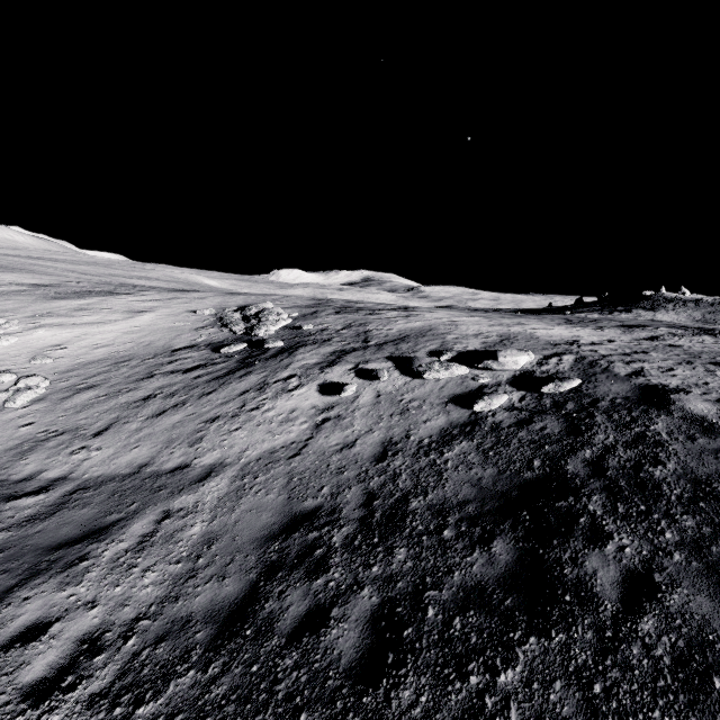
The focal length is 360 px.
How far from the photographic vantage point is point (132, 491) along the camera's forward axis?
8430mm

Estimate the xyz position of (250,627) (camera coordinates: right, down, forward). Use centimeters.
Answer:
(-155, 377, 508)

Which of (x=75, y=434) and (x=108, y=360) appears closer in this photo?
(x=75, y=434)

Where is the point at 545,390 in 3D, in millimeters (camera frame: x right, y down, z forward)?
(4968, 831, 9664)

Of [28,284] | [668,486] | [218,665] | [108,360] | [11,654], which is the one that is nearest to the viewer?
[218,665]

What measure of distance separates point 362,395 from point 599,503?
21.2 ft

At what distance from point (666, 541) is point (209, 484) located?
8424 mm

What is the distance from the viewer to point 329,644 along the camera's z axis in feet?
15.3

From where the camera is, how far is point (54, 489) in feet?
29.1

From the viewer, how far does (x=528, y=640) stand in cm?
428

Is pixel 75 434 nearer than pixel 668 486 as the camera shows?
No

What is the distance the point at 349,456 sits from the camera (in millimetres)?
8477

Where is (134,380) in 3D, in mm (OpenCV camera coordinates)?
(-8777, 810, 14008)

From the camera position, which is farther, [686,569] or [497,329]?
[497,329]

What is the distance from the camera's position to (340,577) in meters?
5.55

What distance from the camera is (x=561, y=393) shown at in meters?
9.67

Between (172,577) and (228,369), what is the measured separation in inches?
344

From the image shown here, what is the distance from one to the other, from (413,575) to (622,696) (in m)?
2.54

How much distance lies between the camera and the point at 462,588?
502 centimetres

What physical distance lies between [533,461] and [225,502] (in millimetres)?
6441

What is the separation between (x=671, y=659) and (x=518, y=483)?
119 inches

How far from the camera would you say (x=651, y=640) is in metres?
4.05

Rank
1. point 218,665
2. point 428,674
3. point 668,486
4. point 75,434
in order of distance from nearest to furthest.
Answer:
point 428,674, point 218,665, point 668,486, point 75,434
